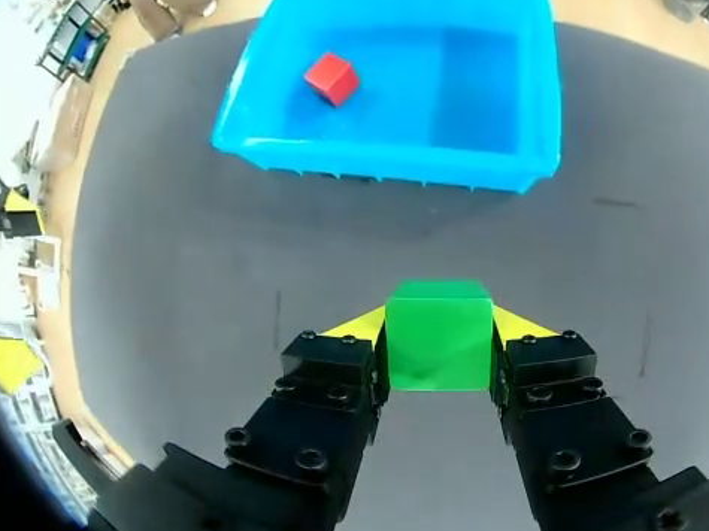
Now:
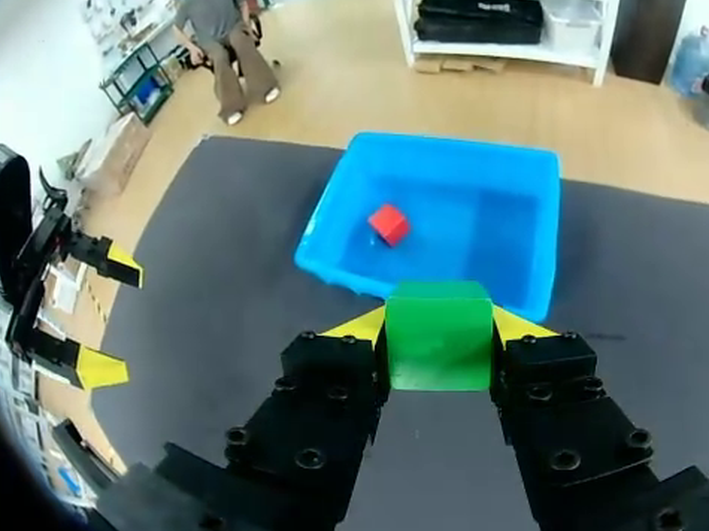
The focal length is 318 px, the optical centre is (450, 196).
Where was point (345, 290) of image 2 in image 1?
[285, 172]
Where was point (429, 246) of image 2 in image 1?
[384, 101]
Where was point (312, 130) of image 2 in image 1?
hidden
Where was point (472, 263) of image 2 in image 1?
[442, 119]
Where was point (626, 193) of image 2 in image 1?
[618, 41]
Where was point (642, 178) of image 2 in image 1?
hidden
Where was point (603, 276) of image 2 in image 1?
[605, 130]
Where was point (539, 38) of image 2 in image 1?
out of view
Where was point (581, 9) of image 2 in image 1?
out of view
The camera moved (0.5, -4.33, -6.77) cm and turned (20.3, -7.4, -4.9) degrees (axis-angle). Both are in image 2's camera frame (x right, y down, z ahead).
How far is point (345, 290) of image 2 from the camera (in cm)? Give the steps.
Match in image 1: (285, 172)
Lens distortion: too large to triangulate
Depth ≈ 31.8 cm
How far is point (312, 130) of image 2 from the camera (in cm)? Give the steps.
Match in image 1: hidden, so can't triangulate
Depth ≈ 157.9 cm
